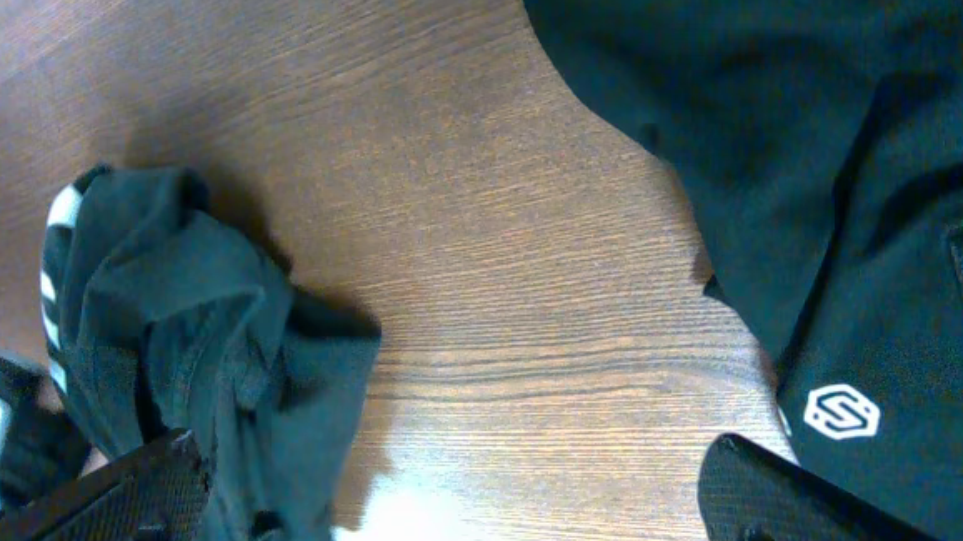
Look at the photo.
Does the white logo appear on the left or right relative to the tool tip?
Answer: I'm going with right.
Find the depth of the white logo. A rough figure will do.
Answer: It's about 20cm away.
